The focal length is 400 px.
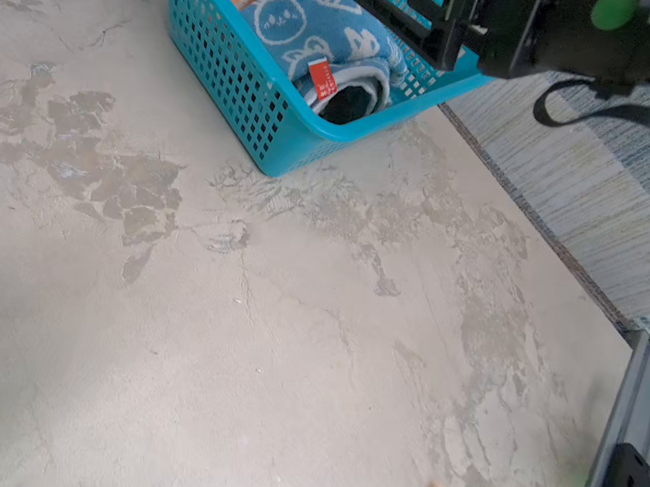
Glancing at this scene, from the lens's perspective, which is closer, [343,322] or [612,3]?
[612,3]

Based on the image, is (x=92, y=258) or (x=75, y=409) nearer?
(x=75, y=409)

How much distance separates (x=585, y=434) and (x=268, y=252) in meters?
0.387

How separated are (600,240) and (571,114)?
0.551 feet

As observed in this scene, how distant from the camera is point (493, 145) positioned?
0.697 meters

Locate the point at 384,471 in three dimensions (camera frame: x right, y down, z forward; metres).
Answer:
(0.042, 0.166, 0.329)

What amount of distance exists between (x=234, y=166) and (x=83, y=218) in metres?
0.151

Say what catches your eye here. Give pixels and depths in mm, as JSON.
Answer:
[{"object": "beige table", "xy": [111, 339], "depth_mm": 246}]

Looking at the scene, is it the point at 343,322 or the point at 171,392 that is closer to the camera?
the point at 171,392

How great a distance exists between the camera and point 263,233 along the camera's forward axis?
1.193 feet

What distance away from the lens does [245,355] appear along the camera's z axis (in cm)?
30.1

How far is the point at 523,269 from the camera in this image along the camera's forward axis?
22.89 inches

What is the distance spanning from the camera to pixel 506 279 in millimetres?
547

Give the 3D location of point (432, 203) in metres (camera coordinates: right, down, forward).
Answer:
(0.122, -0.045, 0.537)

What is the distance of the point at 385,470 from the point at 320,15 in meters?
0.364

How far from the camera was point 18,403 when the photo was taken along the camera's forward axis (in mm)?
199

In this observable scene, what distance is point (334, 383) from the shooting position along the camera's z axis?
33.8cm

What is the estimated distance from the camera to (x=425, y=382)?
0.397 meters
